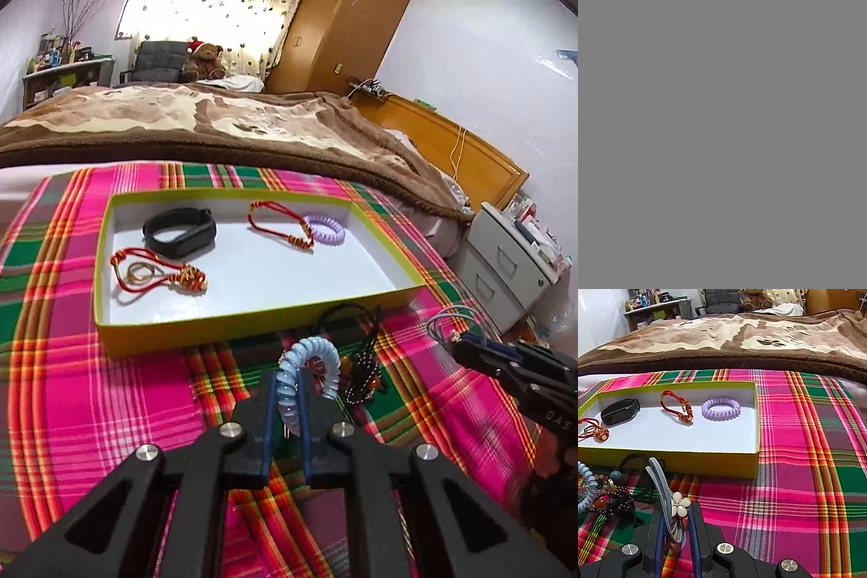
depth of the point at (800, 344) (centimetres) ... 84.3
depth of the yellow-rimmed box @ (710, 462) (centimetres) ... 18.8
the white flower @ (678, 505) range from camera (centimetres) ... 11.9
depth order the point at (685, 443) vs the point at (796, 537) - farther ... point at (685, 443)
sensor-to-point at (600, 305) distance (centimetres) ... 164.9
